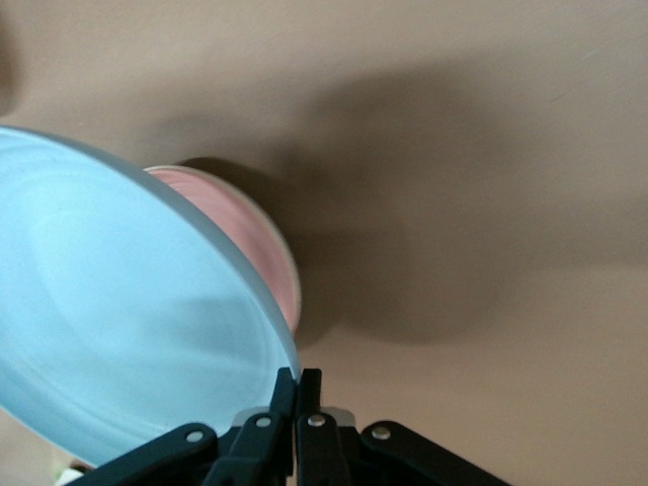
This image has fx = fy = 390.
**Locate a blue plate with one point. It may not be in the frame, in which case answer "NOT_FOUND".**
122,315

